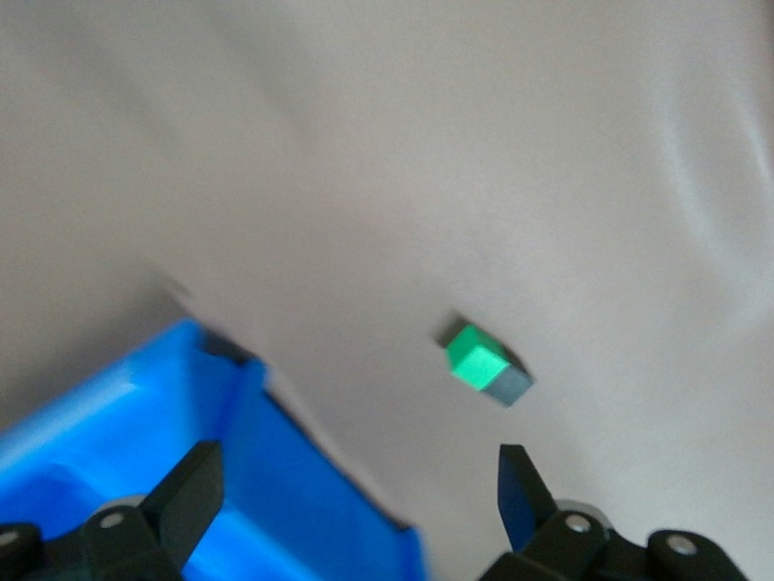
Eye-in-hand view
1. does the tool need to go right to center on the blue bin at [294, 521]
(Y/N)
N
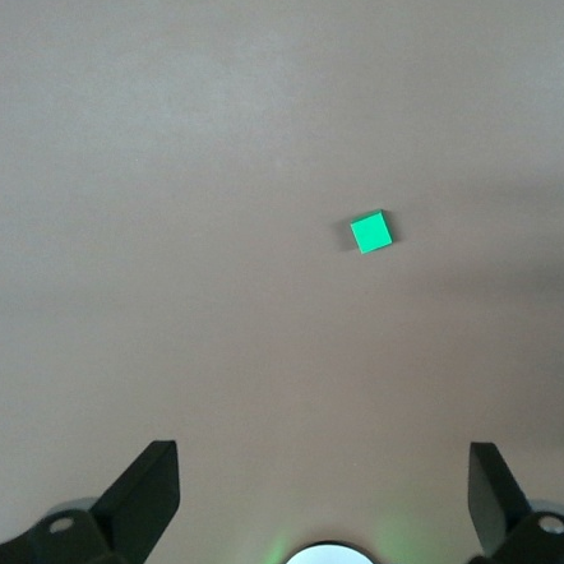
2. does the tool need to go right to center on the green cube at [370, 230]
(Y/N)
Y
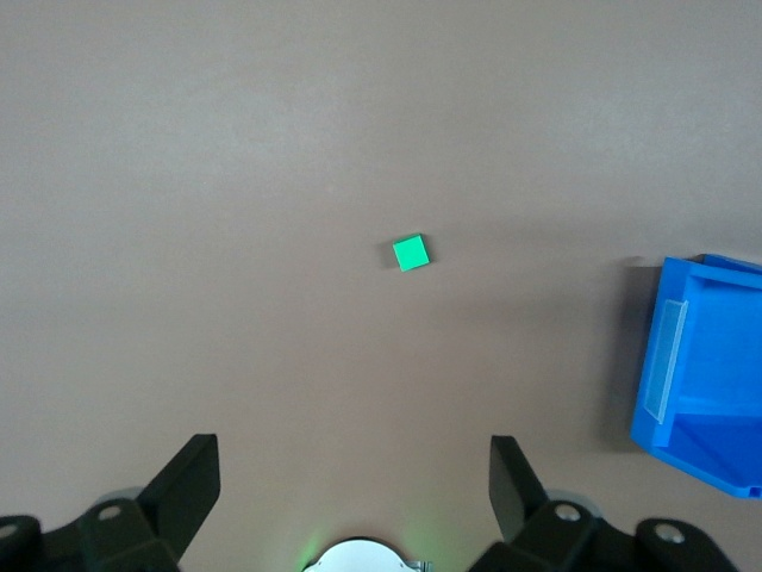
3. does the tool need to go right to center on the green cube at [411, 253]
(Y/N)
Y
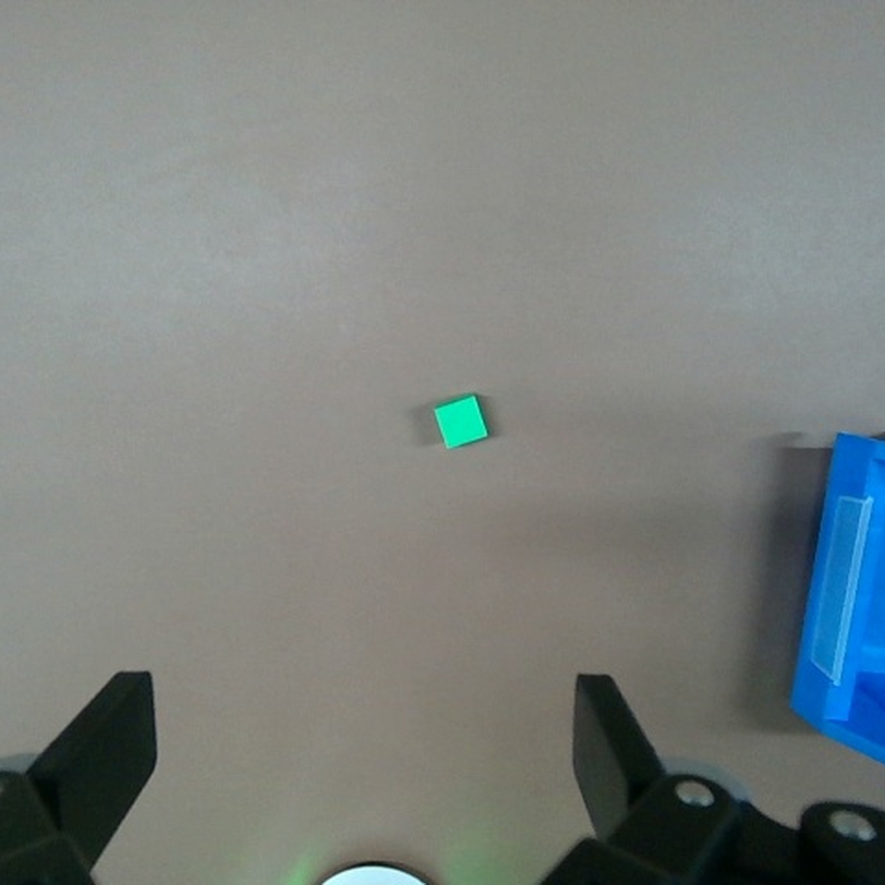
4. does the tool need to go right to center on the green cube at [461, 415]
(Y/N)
Y
